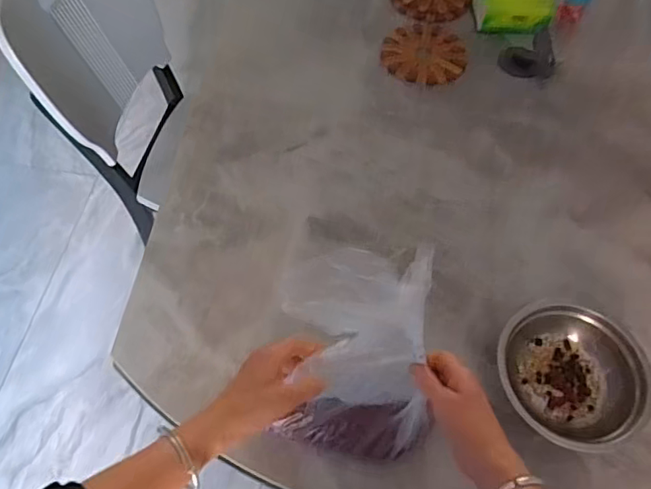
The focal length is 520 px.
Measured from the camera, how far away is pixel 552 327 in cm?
69.2

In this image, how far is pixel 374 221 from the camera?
795mm

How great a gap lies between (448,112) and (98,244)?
1.165 m

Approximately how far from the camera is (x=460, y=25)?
1.002 m

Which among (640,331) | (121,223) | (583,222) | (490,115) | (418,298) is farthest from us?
(121,223)

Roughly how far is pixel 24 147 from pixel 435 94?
1.477 metres

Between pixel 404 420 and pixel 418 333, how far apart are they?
0.378ft

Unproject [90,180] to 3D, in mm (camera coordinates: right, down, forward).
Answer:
(-773, -212, 1716)

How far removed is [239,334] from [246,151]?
0.310 metres

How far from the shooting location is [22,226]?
1.610 metres

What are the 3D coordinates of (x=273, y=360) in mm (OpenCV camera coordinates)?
(-49, 108, 486)

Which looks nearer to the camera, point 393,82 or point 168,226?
point 168,226

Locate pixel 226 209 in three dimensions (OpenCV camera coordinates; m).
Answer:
(-0.152, -0.053, 0.803)

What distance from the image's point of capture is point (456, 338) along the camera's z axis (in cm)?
71.8

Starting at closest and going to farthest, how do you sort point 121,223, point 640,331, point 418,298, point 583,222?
point 418,298, point 640,331, point 583,222, point 121,223

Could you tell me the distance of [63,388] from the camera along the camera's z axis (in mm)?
1381

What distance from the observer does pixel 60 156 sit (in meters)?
1.762

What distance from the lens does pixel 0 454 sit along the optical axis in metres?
1.297

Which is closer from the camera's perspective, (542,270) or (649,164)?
(542,270)

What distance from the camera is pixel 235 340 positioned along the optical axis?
71.0cm

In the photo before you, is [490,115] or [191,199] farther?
[490,115]

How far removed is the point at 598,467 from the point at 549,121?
550 mm

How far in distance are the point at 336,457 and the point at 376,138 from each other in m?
0.512
